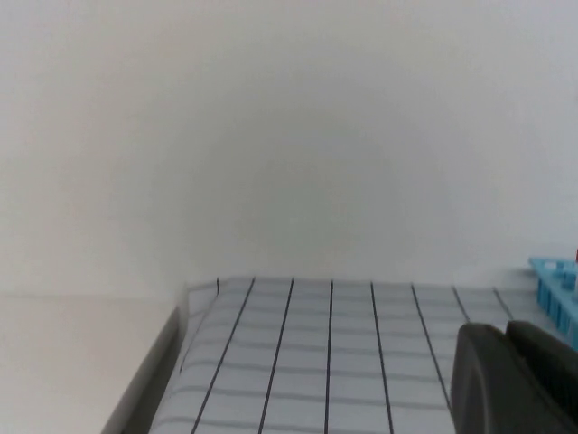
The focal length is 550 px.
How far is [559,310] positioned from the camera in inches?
22.90

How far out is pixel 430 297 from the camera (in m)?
0.656

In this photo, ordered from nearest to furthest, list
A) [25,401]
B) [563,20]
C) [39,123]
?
[25,401]
[563,20]
[39,123]

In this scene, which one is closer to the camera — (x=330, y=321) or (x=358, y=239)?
(x=330, y=321)

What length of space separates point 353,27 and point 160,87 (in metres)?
0.226

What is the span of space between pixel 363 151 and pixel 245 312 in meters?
0.228

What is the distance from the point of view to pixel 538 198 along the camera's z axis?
0.635 m

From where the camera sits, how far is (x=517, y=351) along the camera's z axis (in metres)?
0.099

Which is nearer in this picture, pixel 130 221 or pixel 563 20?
pixel 563 20

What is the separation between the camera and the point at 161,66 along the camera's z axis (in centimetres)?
62.2

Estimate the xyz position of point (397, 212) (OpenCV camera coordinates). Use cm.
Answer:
(12.7, -1.3, 65.7)

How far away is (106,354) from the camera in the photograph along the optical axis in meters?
0.605

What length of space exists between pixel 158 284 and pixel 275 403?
326mm

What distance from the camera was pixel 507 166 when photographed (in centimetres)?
62.6

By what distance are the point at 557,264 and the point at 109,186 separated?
533 millimetres

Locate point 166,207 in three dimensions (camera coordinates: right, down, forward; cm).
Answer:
(-15.5, -1.9, 68.2)

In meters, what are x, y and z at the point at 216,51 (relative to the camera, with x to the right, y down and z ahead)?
(-0.083, -0.190, 0.611)

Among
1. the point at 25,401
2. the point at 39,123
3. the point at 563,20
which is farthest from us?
the point at 39,123

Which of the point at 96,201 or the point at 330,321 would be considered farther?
the point at 96,201

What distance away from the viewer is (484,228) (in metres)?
0.654

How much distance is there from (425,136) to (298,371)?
301 mm

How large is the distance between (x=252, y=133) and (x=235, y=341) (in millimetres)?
241

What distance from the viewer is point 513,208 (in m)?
0.642
